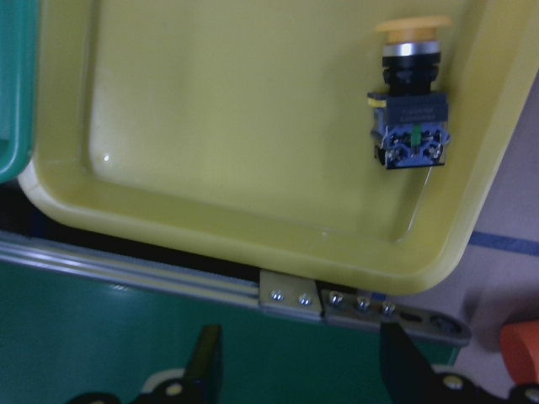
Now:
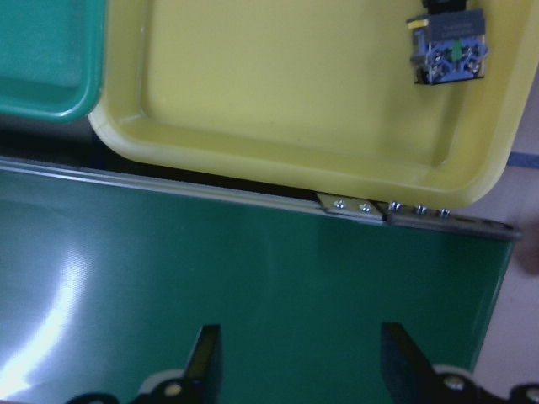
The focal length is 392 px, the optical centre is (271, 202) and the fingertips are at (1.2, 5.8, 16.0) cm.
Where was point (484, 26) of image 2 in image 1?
[447, 112]
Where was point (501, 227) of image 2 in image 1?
[449, 328]
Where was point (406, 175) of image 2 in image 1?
[358, 254]
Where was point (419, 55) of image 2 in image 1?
[379, 132]
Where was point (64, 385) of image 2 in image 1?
out of view
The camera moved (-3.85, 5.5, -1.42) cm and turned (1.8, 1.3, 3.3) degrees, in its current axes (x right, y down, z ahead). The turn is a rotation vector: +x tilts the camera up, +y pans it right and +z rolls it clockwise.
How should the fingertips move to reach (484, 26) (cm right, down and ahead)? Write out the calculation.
Same point in image 1: (447, 112)
Lens distortion: small
Corrected for the turn = (447, 112) rotated by (-1.8, -1.3, -3.3) degrees = (430, 116)
Shift in y = 116 − 26 = 90 px
Pixels from centre = 116 − 202 = -86 px
Depth = (focal length × move down − pixels from centre × move ahead) / shift = (392 × 5.5 − (-86) × (-1.42)) / 90 = (2156 − 122.12) / 90 = 2033.88 / 90 = 22.6 cm
Right of the camera = (x − centre x) × depth / focal length = (484 − 271) × 22.6 / 392 = 12.3 cm
Down from the camera = (y − centre y) × depth / focal length = (26 − 202) × 22.6 / 392 = -10.1 cm
From the fingertips = (right, down, depth) − fingertips = (12.3, -10.1, 22.6) − (1.2, 5.8, 16.0) = (11.1, -15.9, 6.6) cm
Between the fingers? no
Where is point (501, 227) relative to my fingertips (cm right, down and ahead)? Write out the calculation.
Same point in image 1: (449, 328)
Lens distortion: small
Corrected for the turn = (449, 328) rotated by (-1.8, -1.3, -3.3) degrees = (447, 330)
Shift in y = 330 − 227 = 103 px
Pixels from centre = 330 − 202 = 128 px
Depth = (focal length × move down − pixels from centre × move ahead) / shift = (392 × 5.5 − 128 × (-1.42)) / 103 = (2156 − (-181.76)) / 103 = 2337.76 / 103 = 22.7 cm
Right of the camera = (x − centre x) × depth / focal length = (501 − 271) × 22.7 / 392 = 13.3 cm
Down from the camera = (y − centre y) × depth / focal length = (227 − 202) × 22.7 / 392 = 1.4 cm
From the fingertips = (right, down, depth) − fingertips = (13.3, 1.4, 22.7) − (1.2, 5.8, 16.0) = (12.1, -4.4, 6.7) cm
Between the fingers? no
